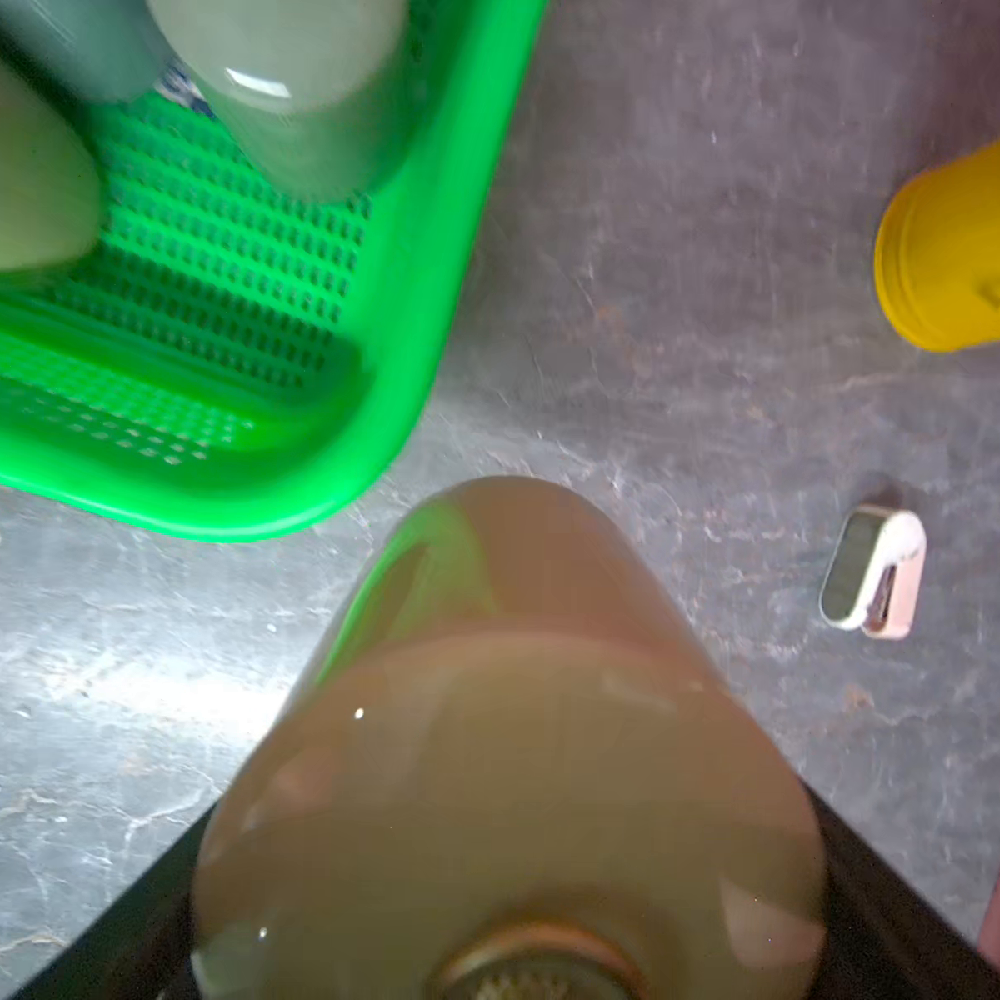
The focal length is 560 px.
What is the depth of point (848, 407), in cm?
31.5
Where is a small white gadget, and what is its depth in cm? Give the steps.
Pixel: (872, 572)
Opposite edges: (862, 630), (886, 507)
Size in pixels = √((886 - 862)² + (630 - 507)²) = 125 px
True size ≈ 6.3 cm
Depth = focal length × true size / size in pixels = 560 × 6.3 / 125 = 28.2 cm
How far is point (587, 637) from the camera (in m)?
0.06
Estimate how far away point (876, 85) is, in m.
0.30
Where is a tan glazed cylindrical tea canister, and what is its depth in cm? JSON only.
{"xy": [498, 736], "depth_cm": 6.1}
